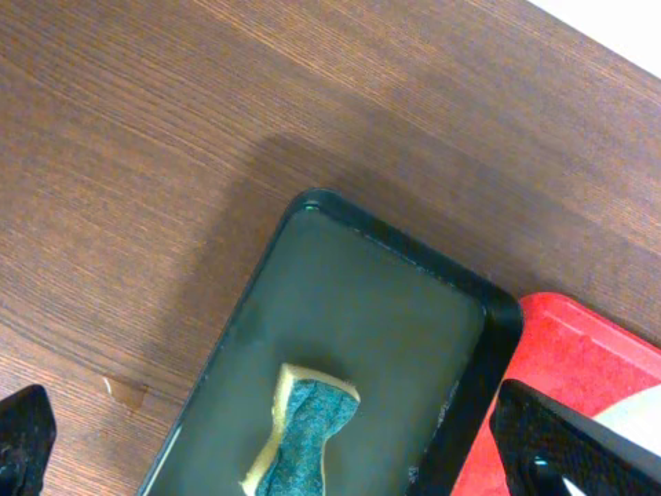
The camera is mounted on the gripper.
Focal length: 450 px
Operator: Check the distance from my fingertips to the red tray at (576, 350). Measure in cm. Roughly is fine. Format: JSON
Robot: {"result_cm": 36}
Operator: from the fingertips, is the dark green tray at (362, 309) under 51 cm away
Format: JSON
Robot: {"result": true}
